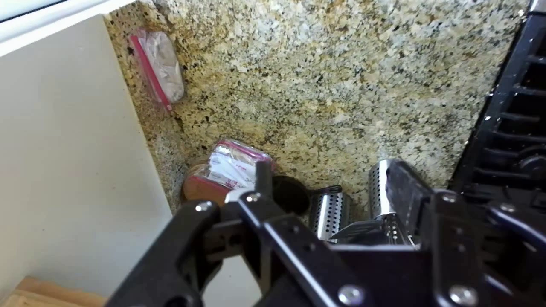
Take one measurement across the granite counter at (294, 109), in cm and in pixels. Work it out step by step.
True size ≈ 75.9 cm
Edge pixels: (136, 109), (480, 109)
Apparent size = 480 − 136 = 344 px
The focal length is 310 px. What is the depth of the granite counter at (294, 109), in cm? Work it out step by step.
Depth = focal length × true size / apparent size = 310 × 75.9 / 344 = 68.4 cm
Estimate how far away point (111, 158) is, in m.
0.693
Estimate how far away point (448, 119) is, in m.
0.680
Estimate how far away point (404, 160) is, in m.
0.773
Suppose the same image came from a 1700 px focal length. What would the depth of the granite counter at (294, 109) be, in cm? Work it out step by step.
Depth = focal length × true size / apparent size = 1700 × 75.9 / 344 = 375.1 cm
